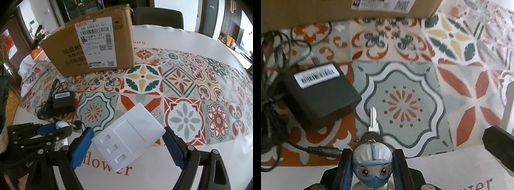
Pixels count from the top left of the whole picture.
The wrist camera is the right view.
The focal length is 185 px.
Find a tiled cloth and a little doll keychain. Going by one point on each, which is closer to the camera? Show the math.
Tiled cloth: at (460, 84), depth ≈ 19.8 cm
Little doll keychain: at (372, 181), depth ≈ 10.2 cm
Comparison: 10.2 < 19.8
Answer: little doll keychain
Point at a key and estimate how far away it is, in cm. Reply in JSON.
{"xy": [373, 120], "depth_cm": 16.6}
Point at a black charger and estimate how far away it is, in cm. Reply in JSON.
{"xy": [322, 93], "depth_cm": 13.0}
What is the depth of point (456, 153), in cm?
16.7
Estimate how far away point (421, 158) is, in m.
0.160
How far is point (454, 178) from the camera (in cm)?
15.7
